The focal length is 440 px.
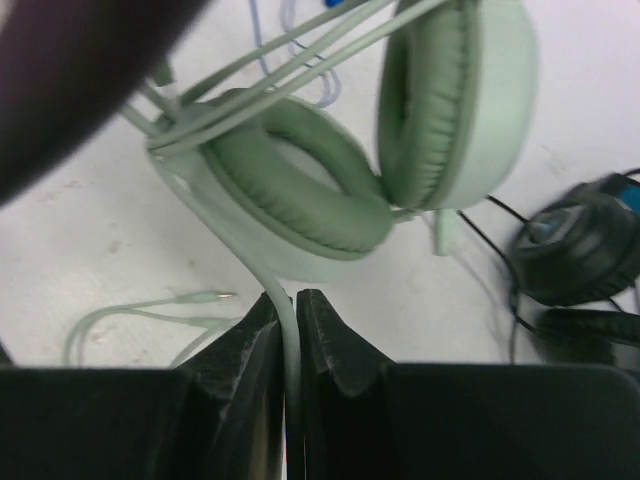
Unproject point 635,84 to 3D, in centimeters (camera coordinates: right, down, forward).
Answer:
(33.0, -16.3, 46.5)

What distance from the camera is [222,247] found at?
36.3cm

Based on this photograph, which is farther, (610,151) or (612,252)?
(610,151)

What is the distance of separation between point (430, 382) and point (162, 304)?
0.346m

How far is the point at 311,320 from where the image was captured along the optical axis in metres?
0.105

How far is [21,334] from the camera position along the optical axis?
0.325 m

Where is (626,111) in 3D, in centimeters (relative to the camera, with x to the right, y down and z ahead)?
(31.7, -13.3, 45.8)

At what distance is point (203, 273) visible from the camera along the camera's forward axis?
1.172ft

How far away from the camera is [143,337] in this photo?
13.47 inches

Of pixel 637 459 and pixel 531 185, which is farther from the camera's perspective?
pixel 531 185

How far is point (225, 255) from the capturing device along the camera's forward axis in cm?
36.3

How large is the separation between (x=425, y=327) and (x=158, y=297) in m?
0.230

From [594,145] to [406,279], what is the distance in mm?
245

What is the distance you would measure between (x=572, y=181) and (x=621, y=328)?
16.9 centimetres

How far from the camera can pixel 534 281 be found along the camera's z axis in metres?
0.351

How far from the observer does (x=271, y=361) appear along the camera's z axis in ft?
0.302

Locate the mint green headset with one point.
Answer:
(310, 191)

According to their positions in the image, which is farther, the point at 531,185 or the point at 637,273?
the point at 531,185
